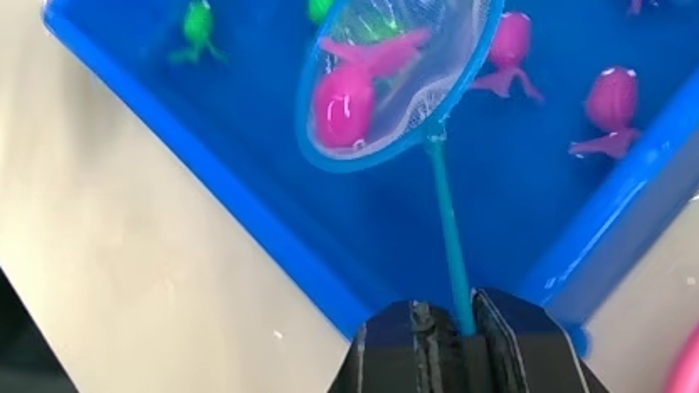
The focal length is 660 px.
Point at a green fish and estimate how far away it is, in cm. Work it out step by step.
Pixel: (200, 22)
Edge pixels: (194, 2), (197, 61)
Apparent size = sqrt((197 - 194)^2 + (61 - 2)^2) = 59 px
Actual size ≈ 3.1 cm
Distance from the camera = focal length * actual size / apparent size = 660 * 3.1 / 59 = 34.7 cm
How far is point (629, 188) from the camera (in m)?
0.16
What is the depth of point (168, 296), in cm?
32.9
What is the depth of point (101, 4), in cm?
32.3
